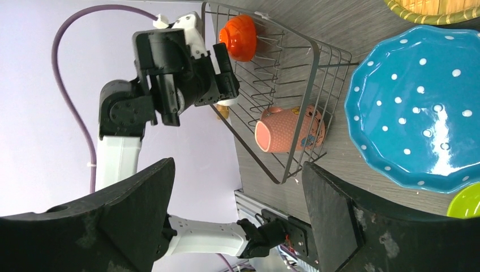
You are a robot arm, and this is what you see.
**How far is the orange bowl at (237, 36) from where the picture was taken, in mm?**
Approx. 550 mm

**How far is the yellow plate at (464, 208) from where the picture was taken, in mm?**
Approx. 272 mm

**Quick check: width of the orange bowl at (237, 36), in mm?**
Approx. 91 mm

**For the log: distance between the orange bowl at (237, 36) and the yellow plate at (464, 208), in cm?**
Approx. 48.8 cm

